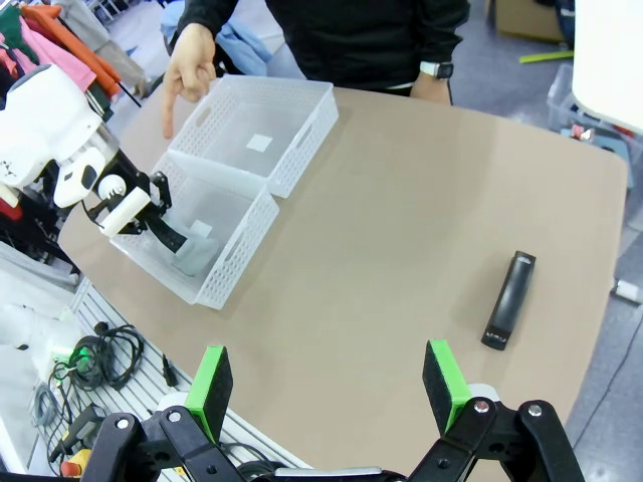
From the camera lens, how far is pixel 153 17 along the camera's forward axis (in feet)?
12.333

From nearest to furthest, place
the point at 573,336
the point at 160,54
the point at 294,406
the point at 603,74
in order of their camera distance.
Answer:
the point at 573,336
the point at 294,406
the point at 603,74
the point at 160,54

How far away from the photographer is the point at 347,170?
589 mm

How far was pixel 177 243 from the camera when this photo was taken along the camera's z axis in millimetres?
509

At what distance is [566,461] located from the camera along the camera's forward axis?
71mm

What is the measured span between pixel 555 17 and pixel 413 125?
1845 millimetres

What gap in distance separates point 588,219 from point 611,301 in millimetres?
1067

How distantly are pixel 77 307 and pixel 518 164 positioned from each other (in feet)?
3.782

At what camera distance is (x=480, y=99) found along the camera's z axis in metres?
1.677

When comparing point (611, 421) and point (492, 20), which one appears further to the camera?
point (492, 20)

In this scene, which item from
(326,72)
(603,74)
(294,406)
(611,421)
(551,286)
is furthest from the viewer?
(611,421)

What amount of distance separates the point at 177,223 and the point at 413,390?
20.55 inches

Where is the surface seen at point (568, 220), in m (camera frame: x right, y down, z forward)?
(0.343, -0.040, 0.427)

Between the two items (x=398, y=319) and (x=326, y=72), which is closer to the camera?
(x=398, y=319)

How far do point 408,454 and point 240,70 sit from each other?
2.288 metres

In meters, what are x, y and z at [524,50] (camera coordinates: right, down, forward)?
(1.206, -1.180, 1.706)

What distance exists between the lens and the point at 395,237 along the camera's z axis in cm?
51.2

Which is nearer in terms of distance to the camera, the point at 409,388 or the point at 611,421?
the point at 409,388

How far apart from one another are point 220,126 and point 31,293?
63.68 inches

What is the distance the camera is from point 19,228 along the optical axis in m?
1.768

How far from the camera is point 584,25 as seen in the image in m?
0.563

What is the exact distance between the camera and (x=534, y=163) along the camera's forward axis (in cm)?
47.8

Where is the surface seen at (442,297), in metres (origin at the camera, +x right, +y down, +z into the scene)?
(0.156, 0.063, 0.454)
